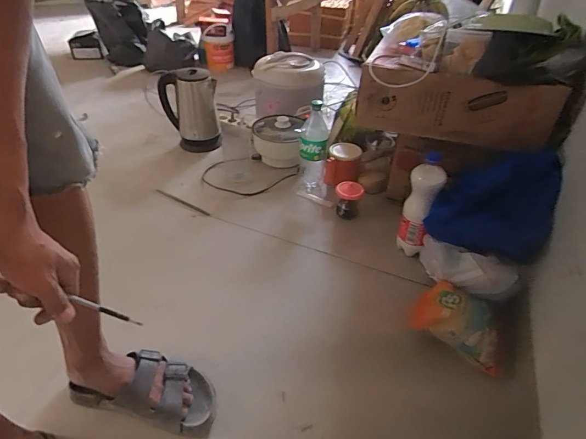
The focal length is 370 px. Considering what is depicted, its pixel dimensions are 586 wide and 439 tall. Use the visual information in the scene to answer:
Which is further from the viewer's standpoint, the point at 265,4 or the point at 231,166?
the point at 265,4

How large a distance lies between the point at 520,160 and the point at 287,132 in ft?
2.267

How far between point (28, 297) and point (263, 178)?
2.971 feet

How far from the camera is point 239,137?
114.7 cm

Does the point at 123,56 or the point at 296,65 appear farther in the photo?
the point at 123,56

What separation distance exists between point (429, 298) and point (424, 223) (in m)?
0.165

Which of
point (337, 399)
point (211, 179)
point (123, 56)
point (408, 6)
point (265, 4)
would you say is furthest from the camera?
point (123, 56)

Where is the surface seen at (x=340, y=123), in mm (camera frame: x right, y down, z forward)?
(160, -322, 1236)

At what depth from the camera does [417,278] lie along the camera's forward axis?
34.91 inches

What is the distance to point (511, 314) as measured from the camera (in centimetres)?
71.9

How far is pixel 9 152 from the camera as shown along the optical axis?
328 mm

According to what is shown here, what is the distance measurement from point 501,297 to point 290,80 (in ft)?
3.256

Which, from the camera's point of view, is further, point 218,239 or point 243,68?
point 243,68

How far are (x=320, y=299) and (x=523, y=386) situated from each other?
414 millimetres

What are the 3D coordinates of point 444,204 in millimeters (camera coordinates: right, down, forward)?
(328, -33, 802)

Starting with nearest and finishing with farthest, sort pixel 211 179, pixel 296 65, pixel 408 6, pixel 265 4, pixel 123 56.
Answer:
pixel 408 6 < pixel 211 179 < pixel 296 65 < pixel 265 4 < pixel 123 56

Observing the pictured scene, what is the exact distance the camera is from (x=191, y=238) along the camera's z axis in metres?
1.035

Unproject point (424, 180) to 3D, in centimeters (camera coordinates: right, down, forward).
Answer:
(29.2, -8.6, 81.9)

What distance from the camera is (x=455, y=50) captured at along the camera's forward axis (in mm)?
781

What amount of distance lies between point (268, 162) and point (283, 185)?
0.112 meters

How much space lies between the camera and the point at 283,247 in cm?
96.2

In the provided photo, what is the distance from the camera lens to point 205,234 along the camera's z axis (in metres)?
1.034

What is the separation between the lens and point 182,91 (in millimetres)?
1226
